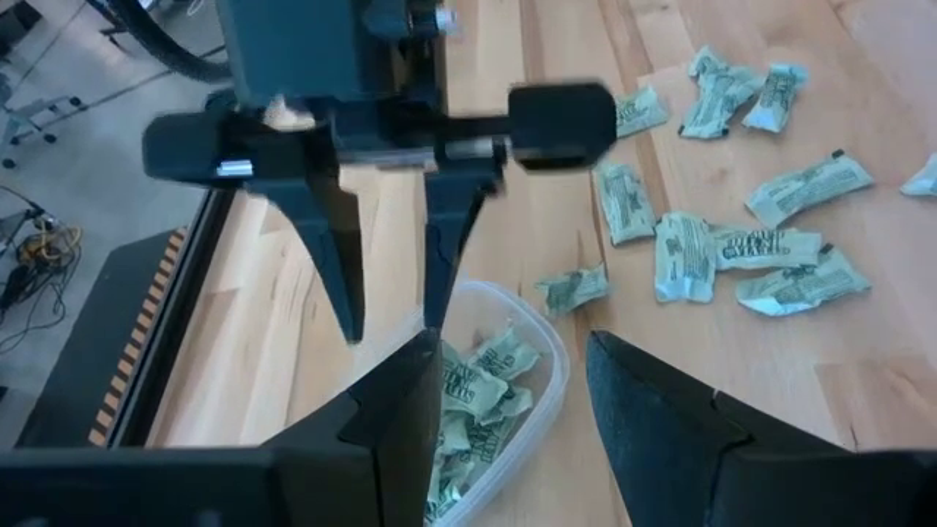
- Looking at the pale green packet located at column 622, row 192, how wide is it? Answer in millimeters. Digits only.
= 29
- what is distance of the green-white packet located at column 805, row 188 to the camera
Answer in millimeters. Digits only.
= 259
